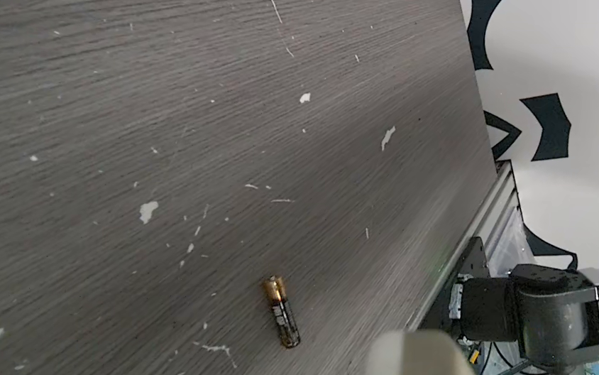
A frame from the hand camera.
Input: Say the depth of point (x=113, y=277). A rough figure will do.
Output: 24 cm.
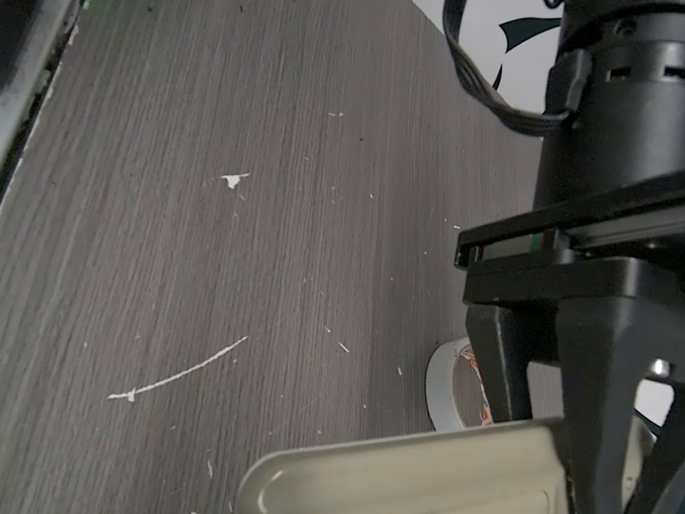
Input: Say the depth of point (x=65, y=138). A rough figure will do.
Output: 26 cm.
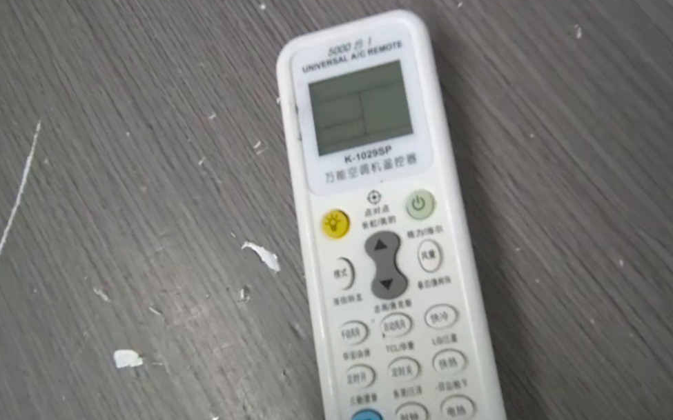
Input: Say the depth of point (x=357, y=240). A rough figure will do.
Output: 14 cm.
